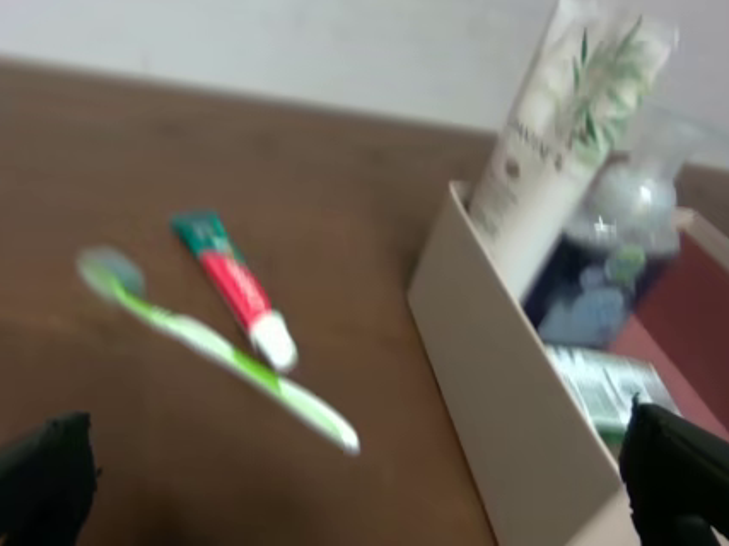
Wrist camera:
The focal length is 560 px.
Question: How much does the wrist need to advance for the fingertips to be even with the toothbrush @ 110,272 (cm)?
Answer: 20.7 centimetres forward.

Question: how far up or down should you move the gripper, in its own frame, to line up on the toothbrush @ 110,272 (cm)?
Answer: You'd move 8.5 centimetres down.

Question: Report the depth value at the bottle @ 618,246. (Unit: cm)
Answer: 30.7 centimetres, roughly.

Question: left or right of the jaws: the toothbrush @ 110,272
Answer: Should be left.

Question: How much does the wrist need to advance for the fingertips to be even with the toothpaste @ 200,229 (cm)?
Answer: Roughly 26.2 centimetres ahead of the tips.

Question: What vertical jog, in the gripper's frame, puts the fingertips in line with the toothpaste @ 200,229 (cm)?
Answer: Shift 8.3 centimetres down.

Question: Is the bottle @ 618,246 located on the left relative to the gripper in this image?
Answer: No.

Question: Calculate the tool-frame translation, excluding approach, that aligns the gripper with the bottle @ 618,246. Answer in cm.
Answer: Move the gripper 15.1 centimetres right and 6.6 centimetres down.

